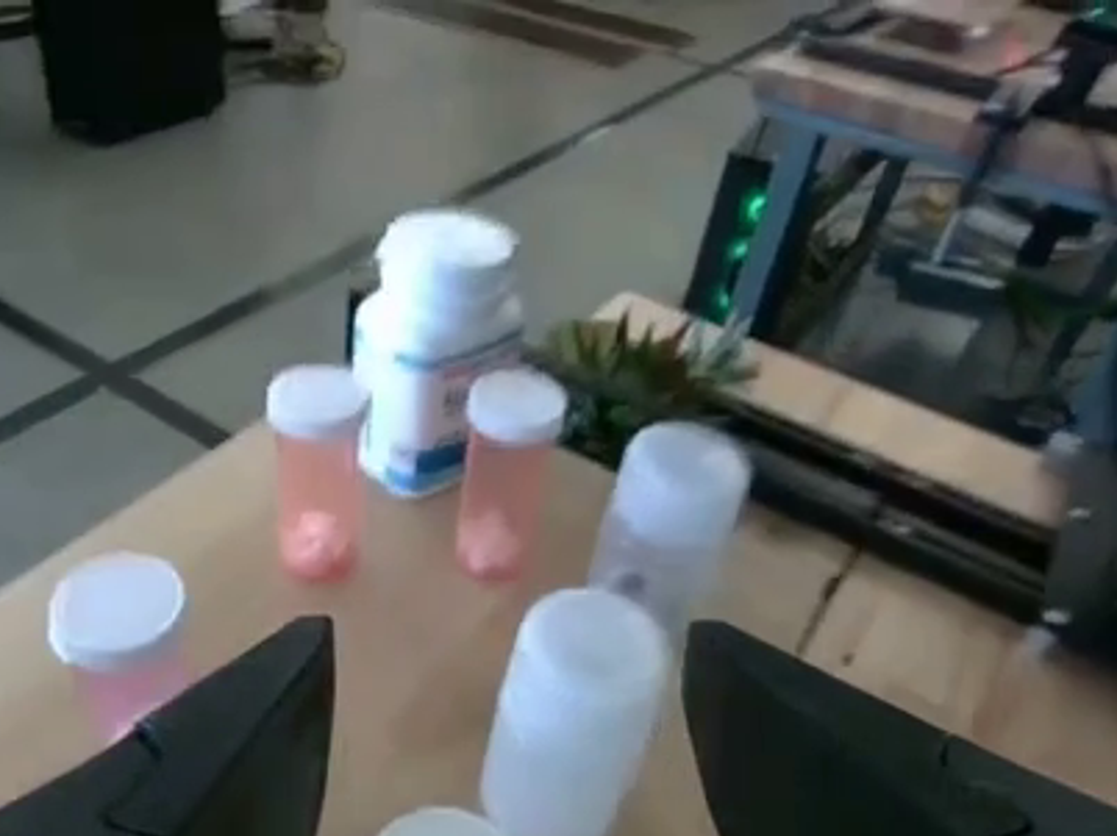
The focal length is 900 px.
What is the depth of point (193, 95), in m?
3.299
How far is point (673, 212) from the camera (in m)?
2.989
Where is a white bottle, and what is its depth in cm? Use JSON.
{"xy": [443, 318], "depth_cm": 27.2}
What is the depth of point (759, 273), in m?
1.659
